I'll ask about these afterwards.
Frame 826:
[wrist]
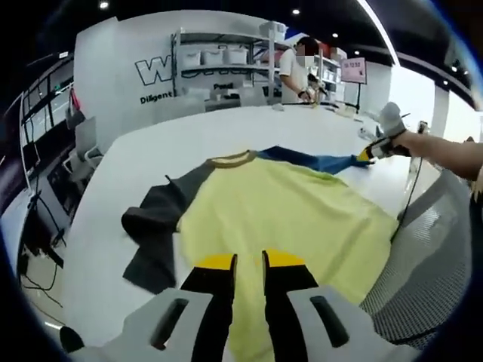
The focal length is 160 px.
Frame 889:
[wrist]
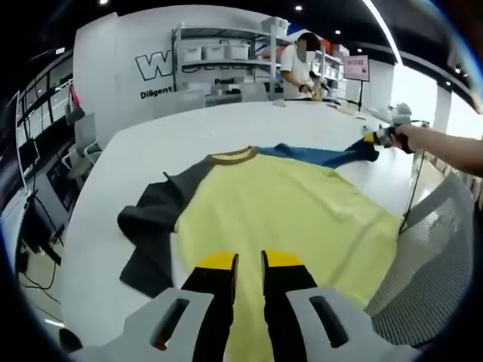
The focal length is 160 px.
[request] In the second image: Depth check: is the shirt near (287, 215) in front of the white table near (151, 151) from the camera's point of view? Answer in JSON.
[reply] {"answer": true}
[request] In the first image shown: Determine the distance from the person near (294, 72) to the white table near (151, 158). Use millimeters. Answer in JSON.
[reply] {"answer_mm": 1564}
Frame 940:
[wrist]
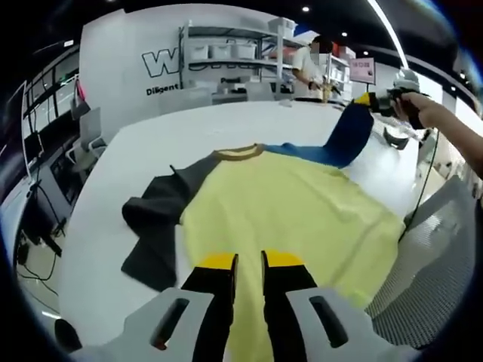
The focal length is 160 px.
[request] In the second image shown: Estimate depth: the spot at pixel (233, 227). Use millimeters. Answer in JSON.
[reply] {"answer_mm": 225}
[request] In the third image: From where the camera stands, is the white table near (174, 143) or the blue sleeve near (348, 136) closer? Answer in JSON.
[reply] {"answer": "blue sleeve"}
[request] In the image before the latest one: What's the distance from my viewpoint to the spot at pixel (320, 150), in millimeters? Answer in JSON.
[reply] {"answer_mm": 427}
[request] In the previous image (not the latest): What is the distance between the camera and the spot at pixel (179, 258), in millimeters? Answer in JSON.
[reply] {"answer_mm": 184}
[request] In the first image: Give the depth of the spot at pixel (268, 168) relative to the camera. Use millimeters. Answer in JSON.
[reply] {"answer_mm": 379}
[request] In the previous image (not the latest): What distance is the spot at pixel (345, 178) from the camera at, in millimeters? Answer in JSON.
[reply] {"answer_mm": 330}
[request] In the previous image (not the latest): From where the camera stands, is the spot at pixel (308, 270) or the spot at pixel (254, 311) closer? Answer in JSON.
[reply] {"answer": "spot at pixel (254, 311)"}
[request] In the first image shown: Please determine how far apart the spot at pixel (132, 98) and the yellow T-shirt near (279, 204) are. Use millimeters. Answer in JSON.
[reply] {"answer_mm": 2688}
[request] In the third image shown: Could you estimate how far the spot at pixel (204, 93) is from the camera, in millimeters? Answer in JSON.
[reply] {"answer_mm": 1182}
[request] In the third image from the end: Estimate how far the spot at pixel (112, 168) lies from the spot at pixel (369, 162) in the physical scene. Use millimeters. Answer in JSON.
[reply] {"answer_mm": 879}
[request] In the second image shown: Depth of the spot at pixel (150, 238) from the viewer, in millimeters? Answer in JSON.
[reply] {"answer_mm": 198}
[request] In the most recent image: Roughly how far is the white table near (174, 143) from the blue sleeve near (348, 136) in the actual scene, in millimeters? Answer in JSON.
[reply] {"answer_mm": 527}
